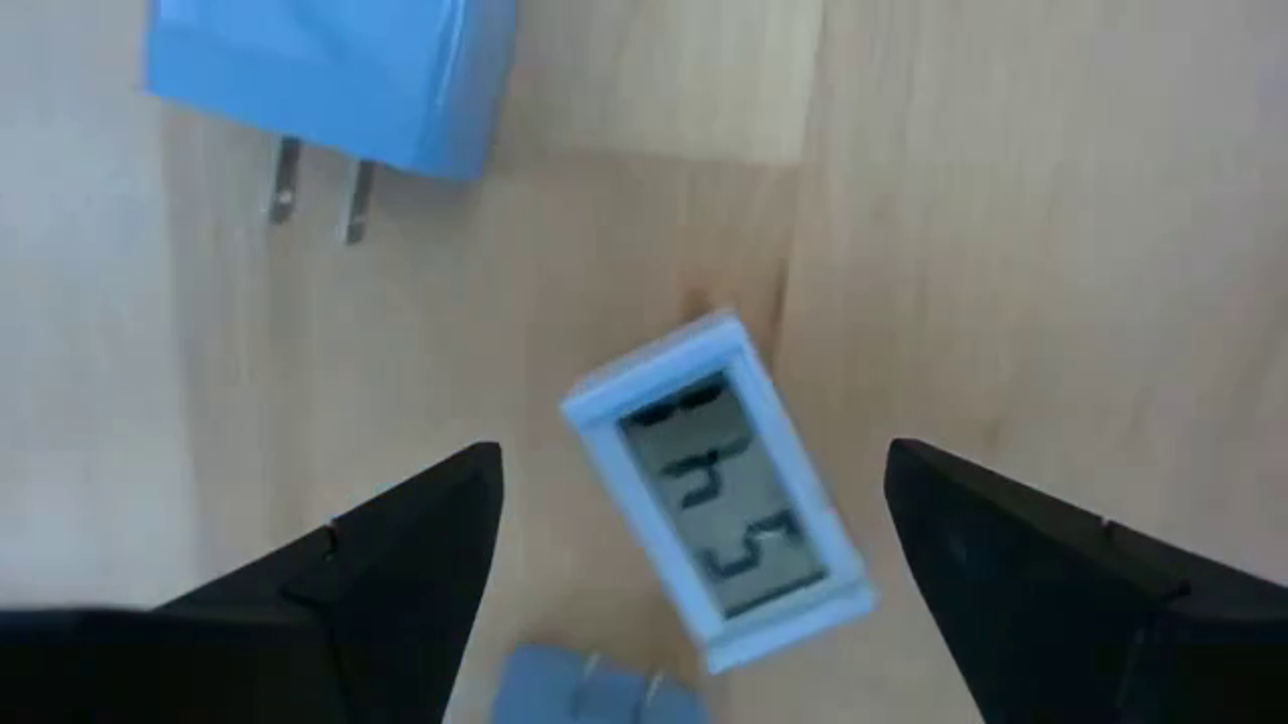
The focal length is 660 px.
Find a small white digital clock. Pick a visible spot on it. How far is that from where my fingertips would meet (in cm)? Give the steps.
Where the fingertips would meet: at (704, 470), depth ≈ 10.9 cm
Small white digital clock: at (677, 415), depth ≈ 11.7 cm
Ahead = object depth - fingertip depth = 11.7 - 10.9 = 0.8 cm
Right of the fingertips ≈ -0.4 cm
Down from the fingertips ≈ -0.8 cm
Straight-line distance = √(ahead² + right² + down²) = √(0.8² + (-0.4)² + (-0.8)²) = 1.2 cm
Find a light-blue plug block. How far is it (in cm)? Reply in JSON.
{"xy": [369, 77], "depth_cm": 9.1}
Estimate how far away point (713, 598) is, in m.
0.125
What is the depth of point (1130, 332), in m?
0.123
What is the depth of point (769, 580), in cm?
12.4
